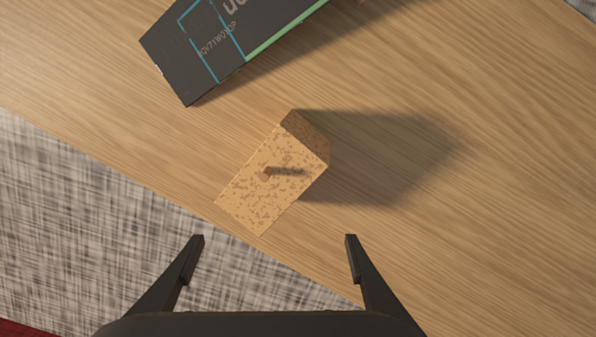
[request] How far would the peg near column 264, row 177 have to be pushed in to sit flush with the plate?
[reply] 0.012 metres
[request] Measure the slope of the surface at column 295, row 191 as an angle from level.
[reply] 0 deg
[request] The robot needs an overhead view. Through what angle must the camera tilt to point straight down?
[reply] 22 deg
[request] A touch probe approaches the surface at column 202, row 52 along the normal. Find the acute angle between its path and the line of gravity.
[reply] 11 deg
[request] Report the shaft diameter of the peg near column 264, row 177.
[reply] 0.006 metres
